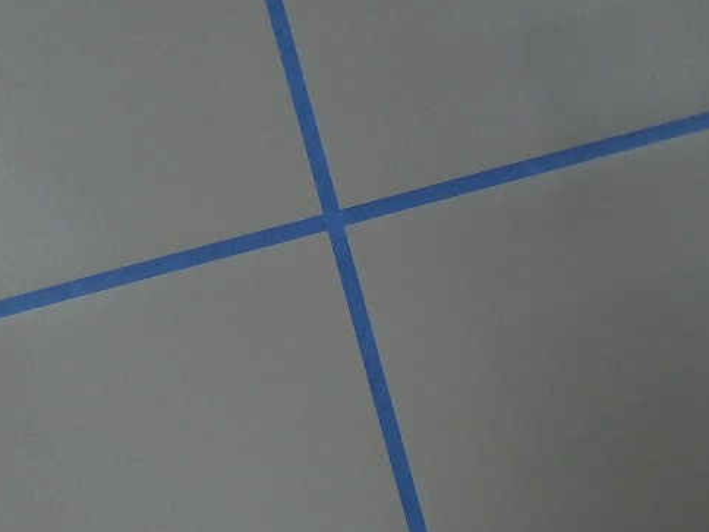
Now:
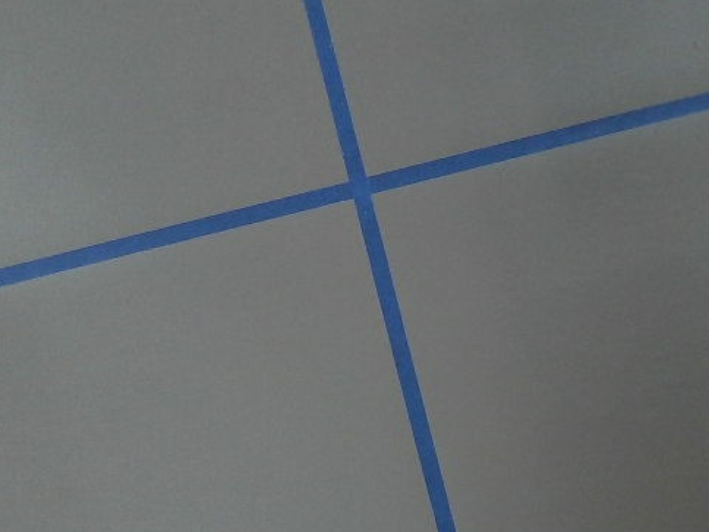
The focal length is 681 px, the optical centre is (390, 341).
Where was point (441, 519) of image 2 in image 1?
out of view
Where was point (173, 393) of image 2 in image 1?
[154, 423]
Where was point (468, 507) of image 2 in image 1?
[444, 530]
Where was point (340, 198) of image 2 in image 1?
[314, 230]
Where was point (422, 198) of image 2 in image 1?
[394, 229]
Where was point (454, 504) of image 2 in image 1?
[431, 527]
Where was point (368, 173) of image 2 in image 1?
[341, 206]
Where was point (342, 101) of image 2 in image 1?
[314, 137]
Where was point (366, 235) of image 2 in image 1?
[340, 265]
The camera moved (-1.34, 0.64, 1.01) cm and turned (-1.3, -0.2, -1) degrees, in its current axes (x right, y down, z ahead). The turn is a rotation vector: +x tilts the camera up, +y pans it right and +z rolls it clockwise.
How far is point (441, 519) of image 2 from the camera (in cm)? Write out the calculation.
Match in image 1: out of view, so can't triangulate
Depth ~ 38.6 cm
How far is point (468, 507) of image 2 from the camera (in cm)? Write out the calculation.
Match in image 1: (444, 530)
Lens distortion: small
Without the rotation = (444, 530) rotated by (1.3, 0.2, 1) degrees = (443, 514)
Disparity in x = 443 - 468 = -25 px
Pixels from centre = 443 - 390 = 53 px
Depth = (focal length * move right - pixels from centre * move ahead) / disparity = (681 * (-1.34) - 53 * 1.01) / (-25) = (-912.54 - 53.53) / (-25) = -966.07 / (-25) = 38.6 cm
